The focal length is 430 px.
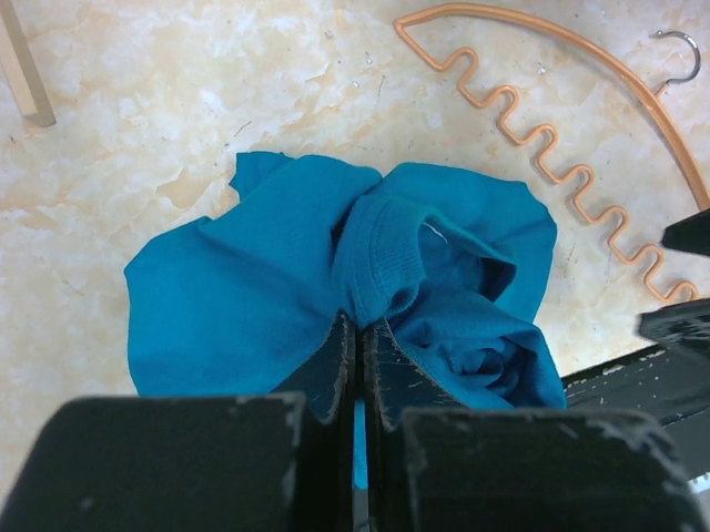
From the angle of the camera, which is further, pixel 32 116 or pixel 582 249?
pixel 582 249

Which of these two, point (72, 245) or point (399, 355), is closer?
point (399, 355)

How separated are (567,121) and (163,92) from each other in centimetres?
34.7

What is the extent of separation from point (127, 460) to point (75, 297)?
369 mm

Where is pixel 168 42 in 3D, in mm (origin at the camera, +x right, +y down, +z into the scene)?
(-158, -183, 351)

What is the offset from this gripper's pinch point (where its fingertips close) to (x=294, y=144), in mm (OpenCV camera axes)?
(-56, -120, 209)

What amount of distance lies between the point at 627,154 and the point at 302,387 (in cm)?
41.6

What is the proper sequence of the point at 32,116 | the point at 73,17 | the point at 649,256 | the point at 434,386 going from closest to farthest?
the point at 434,386
the point at 32,116
the point at 73,17
the point at 649,256

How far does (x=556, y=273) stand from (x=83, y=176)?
1.314 feet

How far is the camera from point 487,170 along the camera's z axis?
37.5cm

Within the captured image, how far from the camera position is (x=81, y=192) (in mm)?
340

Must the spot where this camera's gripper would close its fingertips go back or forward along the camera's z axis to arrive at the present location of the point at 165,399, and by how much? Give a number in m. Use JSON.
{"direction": "back", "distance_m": 0.115}

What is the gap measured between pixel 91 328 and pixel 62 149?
0.144 metres

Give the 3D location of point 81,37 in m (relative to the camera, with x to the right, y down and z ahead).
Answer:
(-0.224, -0.184, 0.344)

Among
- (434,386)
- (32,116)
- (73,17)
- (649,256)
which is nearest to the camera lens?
(434,386)

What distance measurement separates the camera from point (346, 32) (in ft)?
1.203

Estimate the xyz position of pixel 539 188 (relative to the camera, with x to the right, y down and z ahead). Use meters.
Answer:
(0.157, -0.068, 0.380)

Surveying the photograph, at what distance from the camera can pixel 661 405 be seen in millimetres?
381

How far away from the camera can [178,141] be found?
34.9 centimetres

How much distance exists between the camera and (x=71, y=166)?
340mm

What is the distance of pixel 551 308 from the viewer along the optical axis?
1.235 feet

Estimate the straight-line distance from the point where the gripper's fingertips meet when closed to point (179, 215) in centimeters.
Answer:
25.4

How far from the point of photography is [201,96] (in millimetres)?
352

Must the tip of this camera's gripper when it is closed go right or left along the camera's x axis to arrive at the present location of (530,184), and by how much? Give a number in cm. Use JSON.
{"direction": "right", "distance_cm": 14.8}

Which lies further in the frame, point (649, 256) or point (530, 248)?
point (649, 256)

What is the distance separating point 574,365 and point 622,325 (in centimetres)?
5.8

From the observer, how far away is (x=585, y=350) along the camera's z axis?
379 mm
